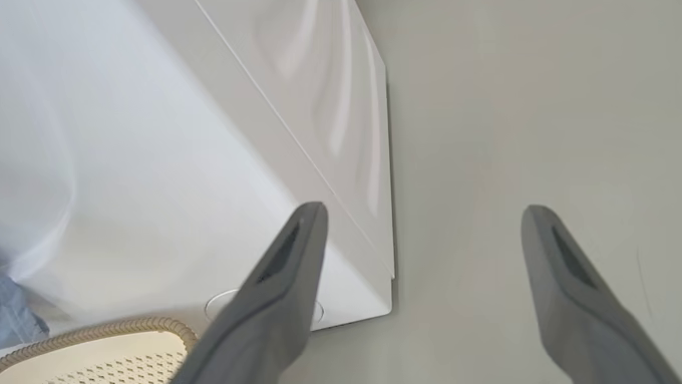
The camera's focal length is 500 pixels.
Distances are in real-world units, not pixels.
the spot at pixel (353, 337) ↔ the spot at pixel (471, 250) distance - 141 mm
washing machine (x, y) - (168, 108)
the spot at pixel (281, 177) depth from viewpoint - 331 mm
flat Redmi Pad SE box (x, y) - not in frame
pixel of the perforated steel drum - not visible
